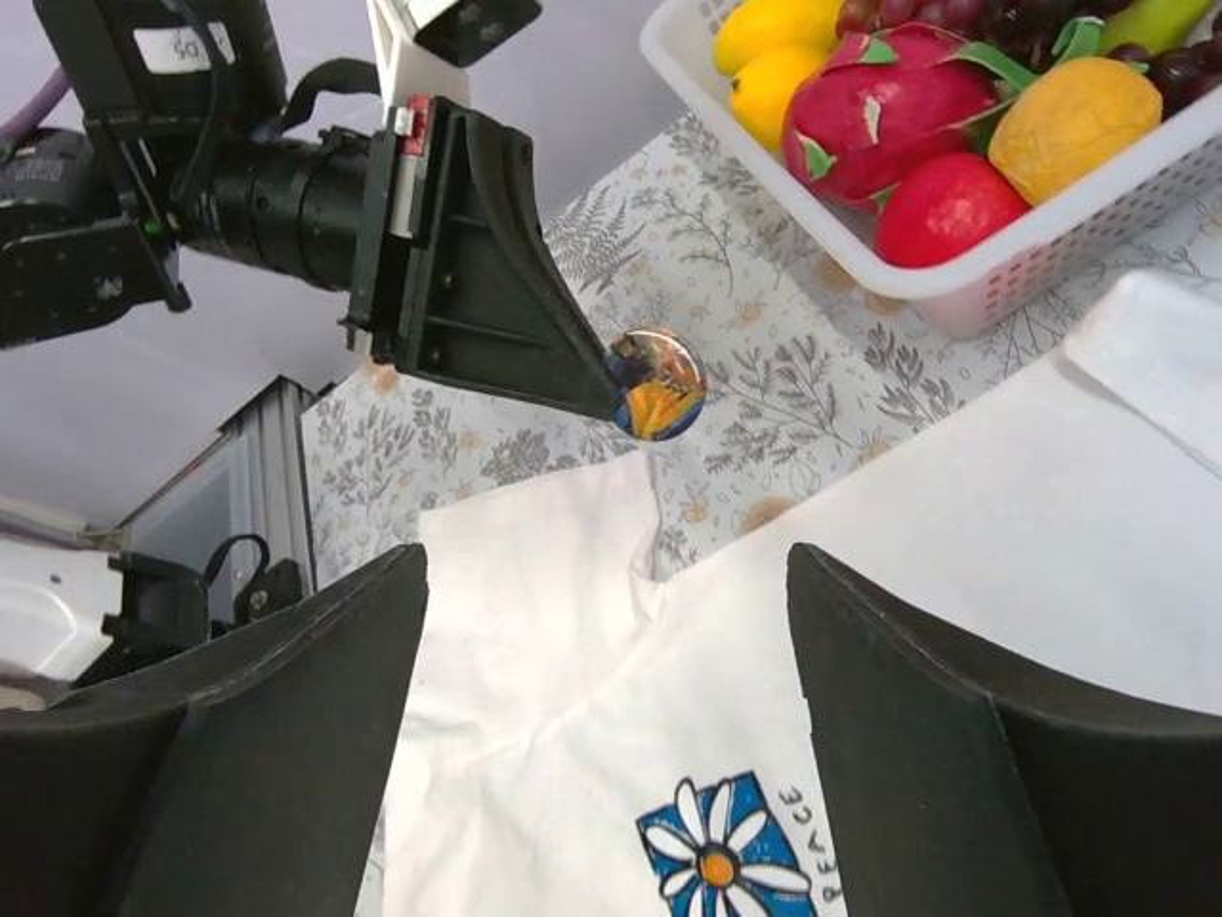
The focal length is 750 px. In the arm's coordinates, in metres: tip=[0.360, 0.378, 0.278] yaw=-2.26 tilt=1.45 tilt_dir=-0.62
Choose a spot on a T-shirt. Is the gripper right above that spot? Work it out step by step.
T-shirt: pixel (604, 755)
Spot straight below the gripper: (880, 771)
Gap right in the image ≈ -0.145 m
Gap up in the image ≈ 0.020 m
Image right, in the arm's axes = (cos(yaw), sin(yaw)) = (cos(-2.26), sin(-2.26)) = (-0.636, -0.772)
Image up, in the arm's axes = (-sin(yaw), cos(yaw)) = (0.772, -0.636)
Move = gap right × image right + gap up × image up = -0.145 × (-0.636, -0.772) + 0.020 × (0.772, -0.636) = (0.108, 0.099) m
Goal = tip + move = (0.360, 0.378) + (0.108, 0.099) = (0.468, 0.477) m
Distance to move = √(0.108² + 0.099²) = 0.147 m
Lined up (within 0.02 m)? 0.147 ≥ 0.02, so no
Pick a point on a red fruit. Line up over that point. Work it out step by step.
Red fruit: pixel (892, 104)
Spot straight below the gripper: (880, 771)
Gap right in the image ≈ 0.082 m
Gap up in the image ≈ 0.290 m
Image right, in the arm's axes = (cos(yaw), sin(yaw)) = (cos(-2.26), sin(-2.26)) = (-0.636, -0.772)
Image up, in the arm's axes = (-sin(yaw), cos(yaw)) = (0.772, -0.636)
Move = gap right × image right + gap up × image up = 0.082 × (-0.636, -0.772) + 0.290 × (0.772, -0.636) = (0.172, -0.248) m
Goal = tip + move = (0.360, 0.378) + (0.172, -0.248) = (0.532, 0.130) m
Distance to move = √(0.172² + (-0.248)²) = 0.302 m
Already lined up (within 0.02 m)? 0.302 ≥ 0.02, so no
